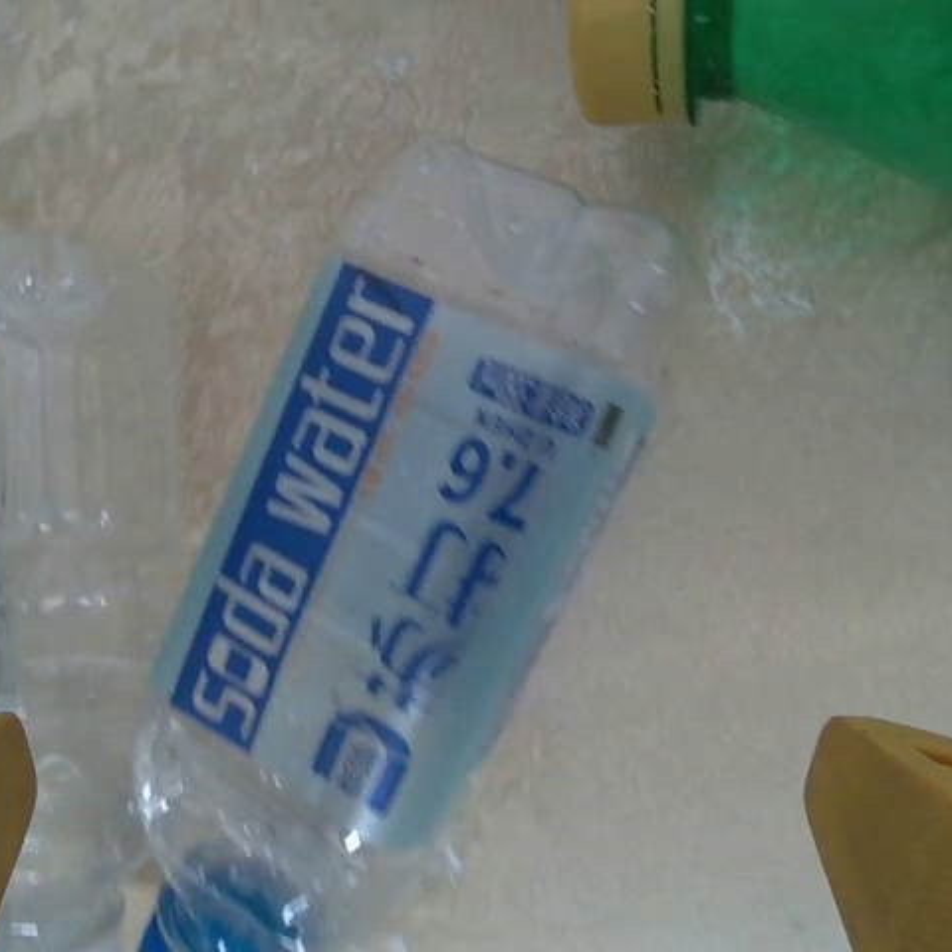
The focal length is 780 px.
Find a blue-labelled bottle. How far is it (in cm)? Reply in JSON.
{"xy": [451, 427], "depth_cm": 10.6}
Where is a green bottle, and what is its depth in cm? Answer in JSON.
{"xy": [937, 88], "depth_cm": 10.2}
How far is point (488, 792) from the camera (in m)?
0.163
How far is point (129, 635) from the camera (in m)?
0.156
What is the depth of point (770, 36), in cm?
11.2
